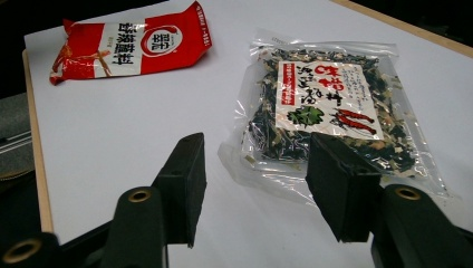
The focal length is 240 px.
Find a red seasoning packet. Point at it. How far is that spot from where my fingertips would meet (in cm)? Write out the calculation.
Where the fingertips would meet: at (255, 148), depth ≈ 11.2 cm
Red seasoning packet: at (156, 45), depth ≈ 35.9 cm
Forward = object depth − fingertip depth = 35.9 − 11.2 = 24.7 cm
Right of the fingertips ≈ -12.7 cm
Down from the fingertips ≈ -13.9 cm
Straight-line distance = √(forward² + right² + down²) = √(24.7² + (-12.7)² + (-13.9)²) = 31.1 cm
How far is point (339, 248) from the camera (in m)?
0.17
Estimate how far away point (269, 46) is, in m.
0.34
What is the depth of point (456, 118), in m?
0.25
